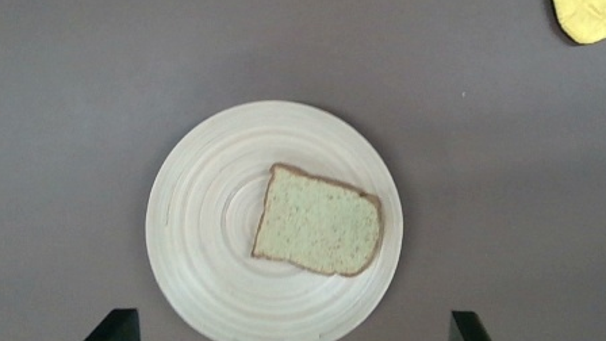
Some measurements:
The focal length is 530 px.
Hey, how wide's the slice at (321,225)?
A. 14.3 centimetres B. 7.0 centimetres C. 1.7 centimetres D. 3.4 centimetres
A
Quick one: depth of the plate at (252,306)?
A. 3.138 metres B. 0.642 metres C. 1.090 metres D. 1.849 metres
B
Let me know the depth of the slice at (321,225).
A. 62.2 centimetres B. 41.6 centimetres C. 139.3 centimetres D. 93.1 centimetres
A
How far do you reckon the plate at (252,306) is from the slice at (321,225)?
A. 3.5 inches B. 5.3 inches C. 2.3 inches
B
